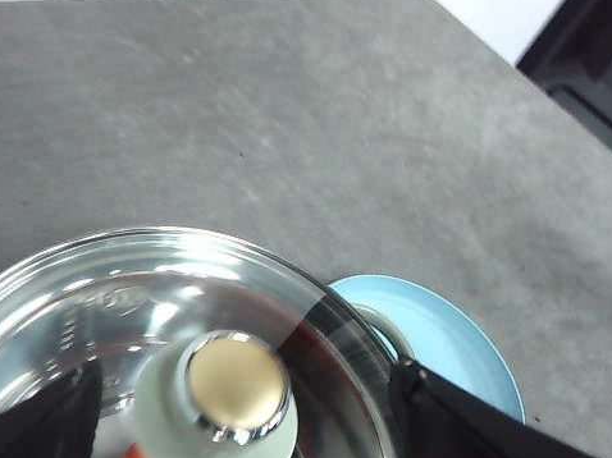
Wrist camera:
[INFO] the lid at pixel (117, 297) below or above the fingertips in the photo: Above
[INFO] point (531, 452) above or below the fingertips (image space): Below
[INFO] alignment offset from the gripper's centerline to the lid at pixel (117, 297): Left: 7.3 centimeters; down: 6.2 centimeters
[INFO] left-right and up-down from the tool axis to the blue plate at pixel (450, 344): Right: 18.2 centimeters; down: 18.4 centimeters
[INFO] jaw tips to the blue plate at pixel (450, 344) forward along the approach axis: 35.0 centimeters
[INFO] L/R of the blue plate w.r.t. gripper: Right
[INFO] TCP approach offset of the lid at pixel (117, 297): 18.1 centimeters
